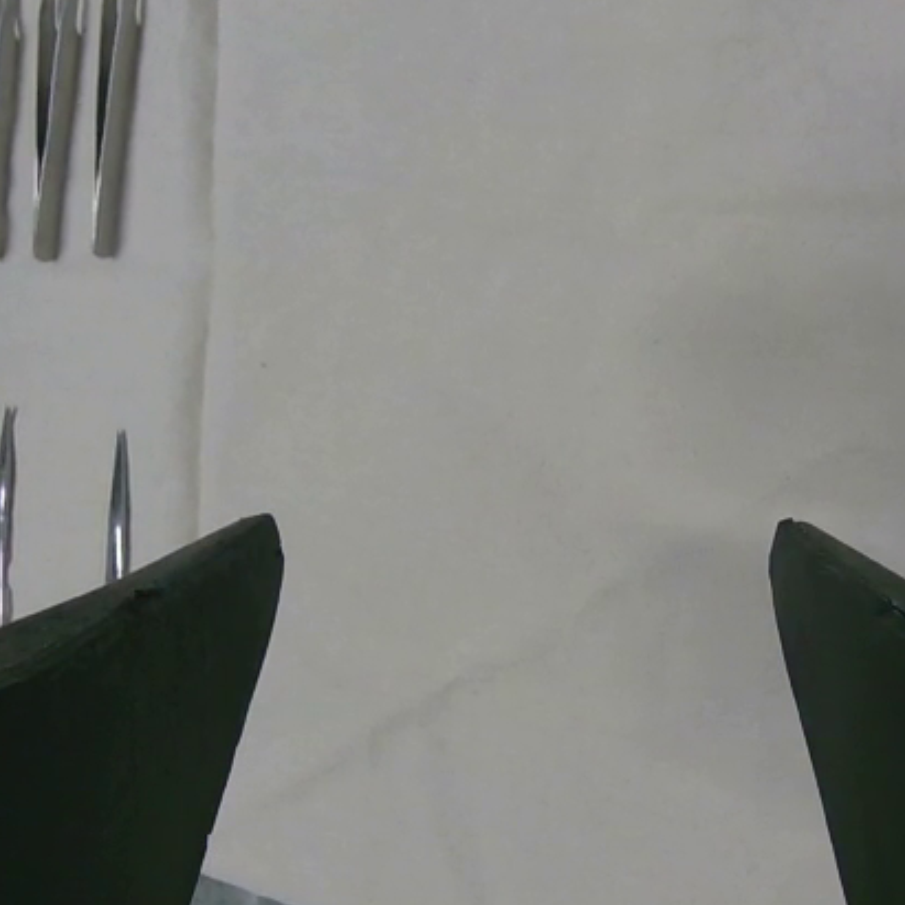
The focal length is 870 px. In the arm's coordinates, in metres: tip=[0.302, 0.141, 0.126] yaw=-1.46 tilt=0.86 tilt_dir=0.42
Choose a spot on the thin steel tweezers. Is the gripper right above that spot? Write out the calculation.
Thin steel tweezers: pixel (62, 7)
Going straight down, the gripper lands at: (670, 472)
Offset right in the picture ≈ -0.221 m
Offset up in the picture ≈ 0.162 m
Picture right, in the arm's axes = (cos(yaw), sin(yaw)) = (cos(-1.46), sin(-1.46)) = (0.111, -0.994)
Picture up, in the arm's axes = (-sin(yaw), cos(yaw)) = (0.994, 0.111)
Move = offset right × picture right + offset up × picture up = -0.221 × (0.111, -0.994) + 0.162 × (0.994, 0.111) = (0.136, 0.238) m
Target = tip + move = (0.302, 0.141) + (0.136, 0.238) = (0.438, 0.379) m
Distance to move = √(0.136² + 0.238²) = 0.274 m
Lined up (within 0.02 m)? 0.274 ≥ 0.02, so no
